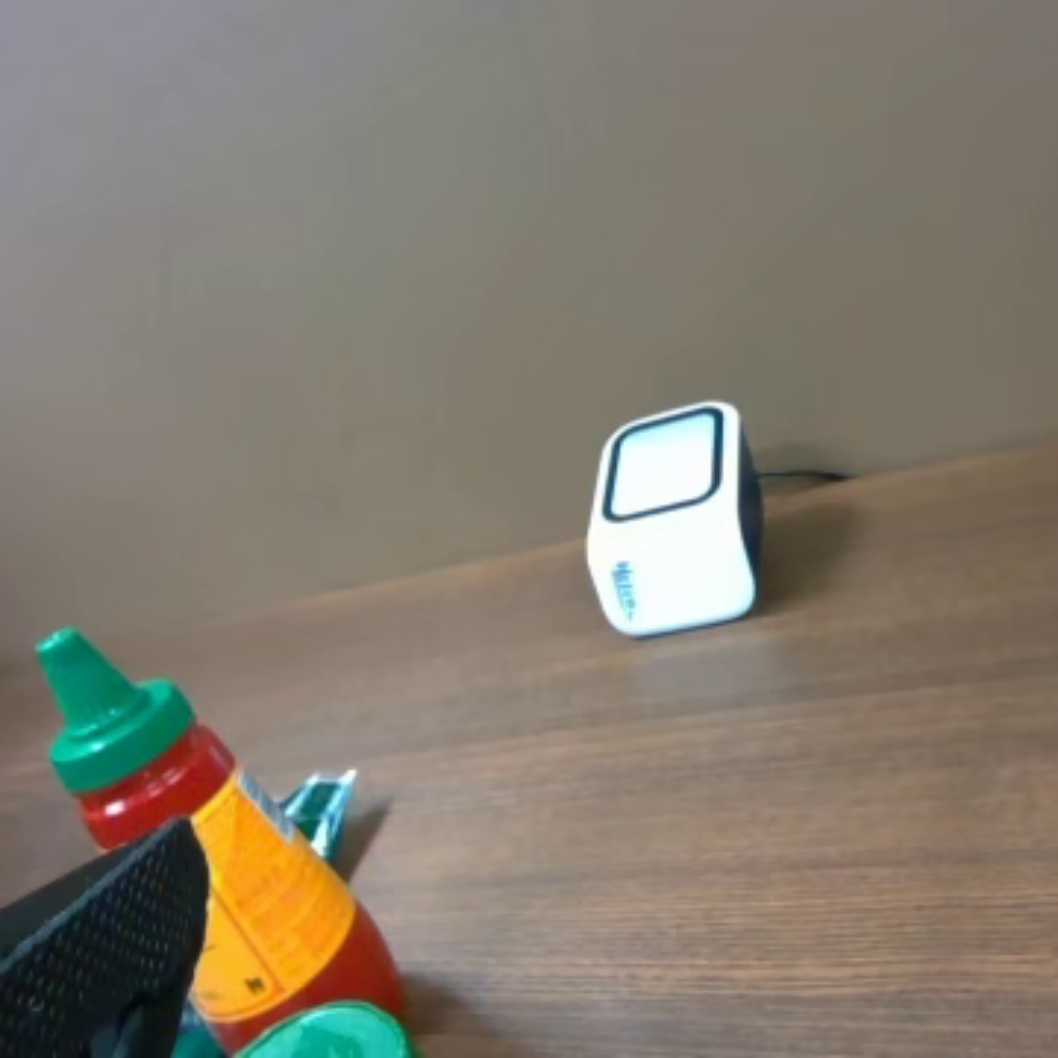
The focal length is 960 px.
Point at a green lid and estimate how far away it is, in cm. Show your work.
Position in the image: (130, 718)
Opposite edges: (55, 637), (141, 766)
Size in the image = √((141 − 55)² + (766 − 637)²) = 155 px
Physical size ≈ 4.6 cm
Distance from the camera = focal length × physical size ÷ size in the image = 960 × 4.6 ÷ 155 = 28.5 cm
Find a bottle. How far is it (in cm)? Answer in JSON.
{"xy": [295, 956], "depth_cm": 30.9}
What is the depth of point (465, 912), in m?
0.391
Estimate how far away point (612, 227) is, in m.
0.592
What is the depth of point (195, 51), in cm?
59.9
